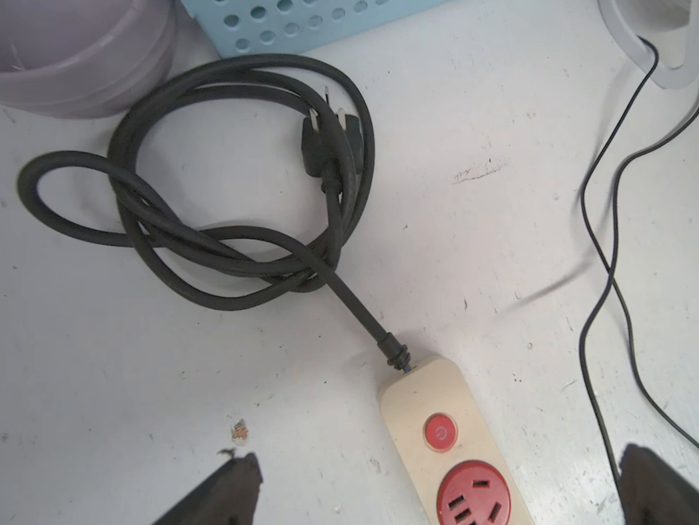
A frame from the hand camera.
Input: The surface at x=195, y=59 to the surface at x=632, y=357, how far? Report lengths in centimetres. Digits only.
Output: 32.6
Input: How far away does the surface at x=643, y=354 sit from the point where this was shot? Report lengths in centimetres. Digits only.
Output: 20.3
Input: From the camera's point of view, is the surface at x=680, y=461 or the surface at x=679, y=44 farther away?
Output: surface at x=679, y=44
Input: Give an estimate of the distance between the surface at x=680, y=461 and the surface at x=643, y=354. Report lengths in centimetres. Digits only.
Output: 6.1
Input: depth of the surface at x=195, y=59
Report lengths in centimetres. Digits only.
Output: 23.6
